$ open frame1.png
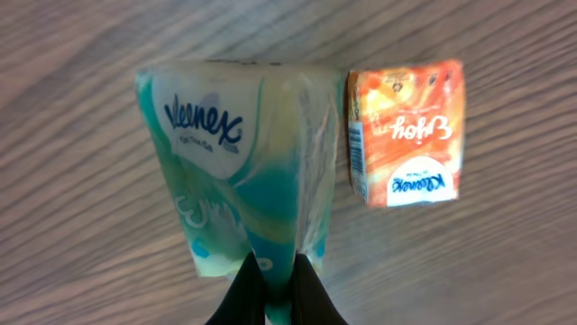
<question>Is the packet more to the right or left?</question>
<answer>right</answer>
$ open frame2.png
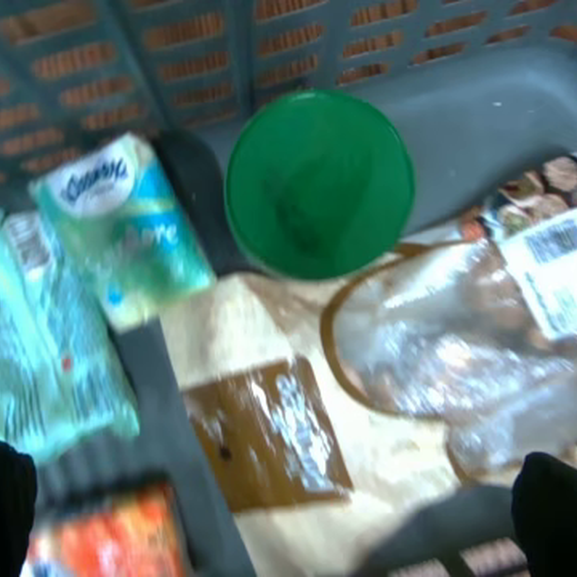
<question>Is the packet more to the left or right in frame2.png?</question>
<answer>left</answer>
